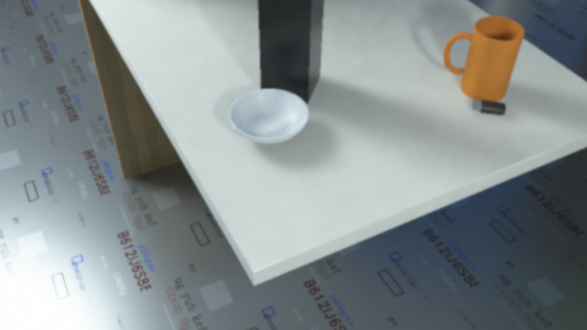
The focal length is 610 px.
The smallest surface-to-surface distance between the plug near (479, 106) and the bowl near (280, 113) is 10.1 in.
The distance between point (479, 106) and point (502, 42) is 4.0 in.
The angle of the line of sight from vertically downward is 47 deg.
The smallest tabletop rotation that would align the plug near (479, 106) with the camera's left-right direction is 11 deg.
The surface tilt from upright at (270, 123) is 90 deg.
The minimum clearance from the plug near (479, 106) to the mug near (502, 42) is 0.5 in.
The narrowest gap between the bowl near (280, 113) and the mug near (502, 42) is 9.5 in.
